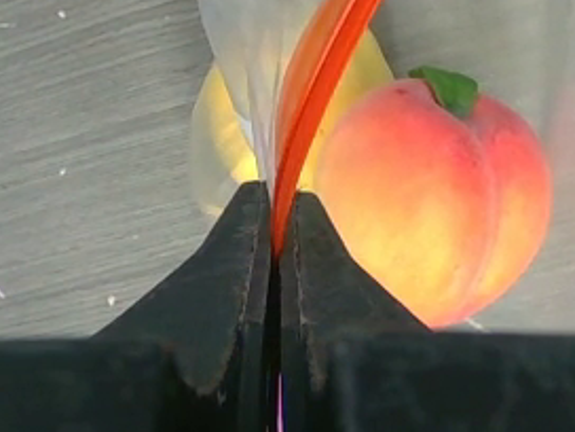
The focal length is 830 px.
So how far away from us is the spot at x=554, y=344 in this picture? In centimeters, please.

3.6 cm.

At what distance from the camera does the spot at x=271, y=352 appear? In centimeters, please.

9.7 cm.

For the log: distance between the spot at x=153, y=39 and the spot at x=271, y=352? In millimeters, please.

290 mm.

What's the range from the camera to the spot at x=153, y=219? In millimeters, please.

388 mm.

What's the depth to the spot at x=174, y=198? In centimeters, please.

38.4 cm.

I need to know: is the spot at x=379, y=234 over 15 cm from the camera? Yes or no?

Yes.

